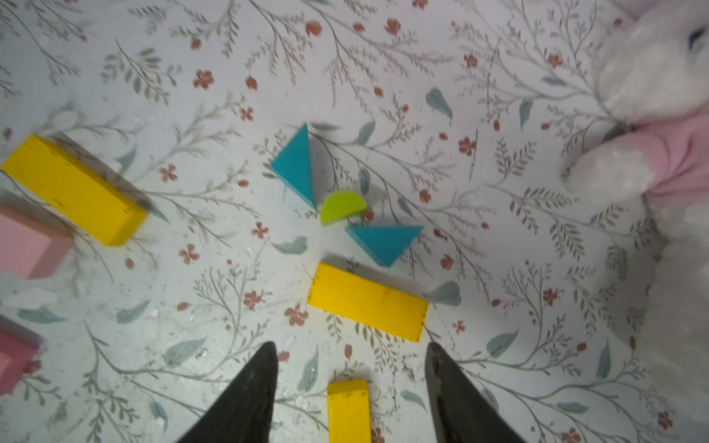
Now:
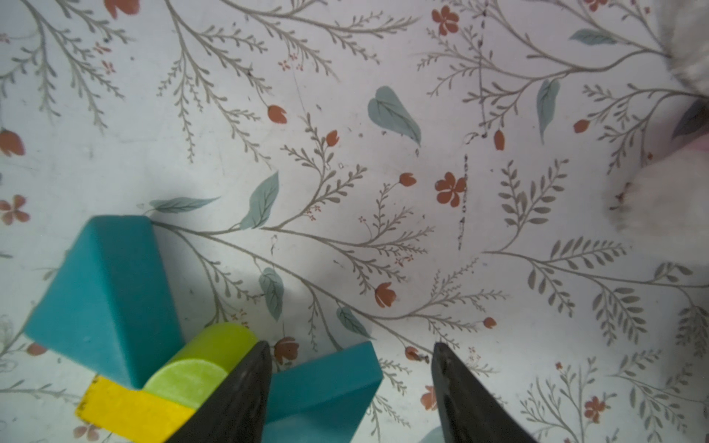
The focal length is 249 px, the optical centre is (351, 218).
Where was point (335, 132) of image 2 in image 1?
[407, 105]
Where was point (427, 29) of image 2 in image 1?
[460, 64]
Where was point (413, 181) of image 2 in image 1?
[446, 137]
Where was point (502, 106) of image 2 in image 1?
[499, 108]
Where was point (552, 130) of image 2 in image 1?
[527, 126]
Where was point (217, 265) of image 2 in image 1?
[338, 160]
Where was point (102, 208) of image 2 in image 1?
[287, 120]
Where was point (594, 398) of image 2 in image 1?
[549, 289]
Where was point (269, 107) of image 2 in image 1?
[375, 88]
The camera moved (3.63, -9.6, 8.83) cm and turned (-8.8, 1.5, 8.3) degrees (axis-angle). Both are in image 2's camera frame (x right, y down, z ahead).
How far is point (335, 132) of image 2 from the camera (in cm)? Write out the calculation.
In image 1: (407, 105)
Lens distortion: small, but non-square pixels can throw off triangulation
Depth by eye ≈ 12.2 cm
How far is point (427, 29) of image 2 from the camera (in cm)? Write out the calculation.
In image 1: (460, 64)
Lens distortion: small, but non-square pixels can throw off triangulation
Depth by eye ≈ 12.7 cm
